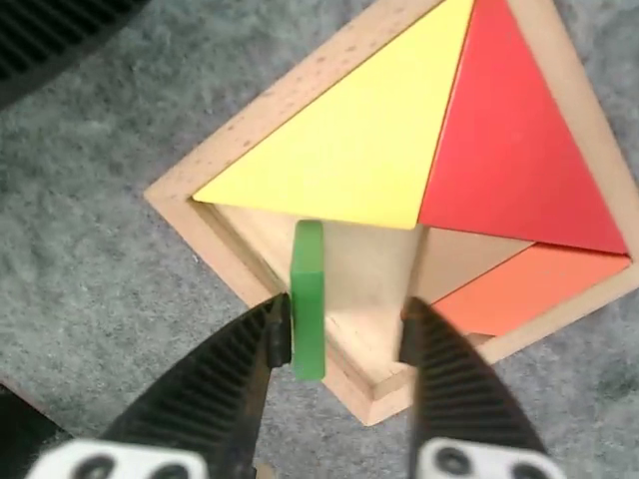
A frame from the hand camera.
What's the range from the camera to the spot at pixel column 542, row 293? 15.2 cm
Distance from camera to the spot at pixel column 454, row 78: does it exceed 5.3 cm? Yes
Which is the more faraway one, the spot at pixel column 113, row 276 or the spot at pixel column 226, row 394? The spot at pixel column 113, row 276
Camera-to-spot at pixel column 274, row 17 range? 12.6 cm
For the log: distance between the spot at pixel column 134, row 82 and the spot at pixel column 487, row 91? 10.1 cm
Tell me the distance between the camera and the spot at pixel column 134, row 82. 13.4 cm
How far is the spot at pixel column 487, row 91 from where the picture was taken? 12.4 cm
